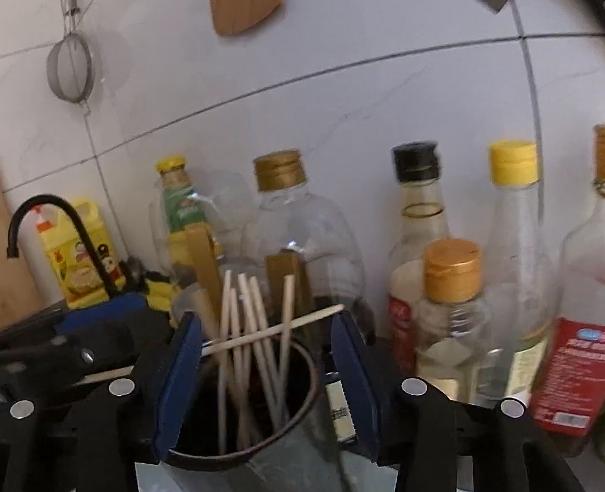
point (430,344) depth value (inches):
7
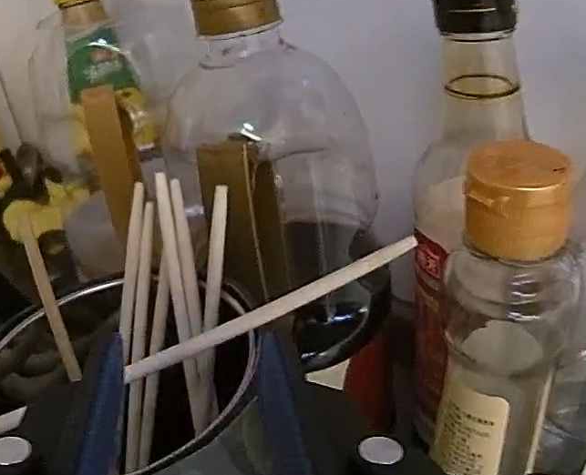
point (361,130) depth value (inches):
9
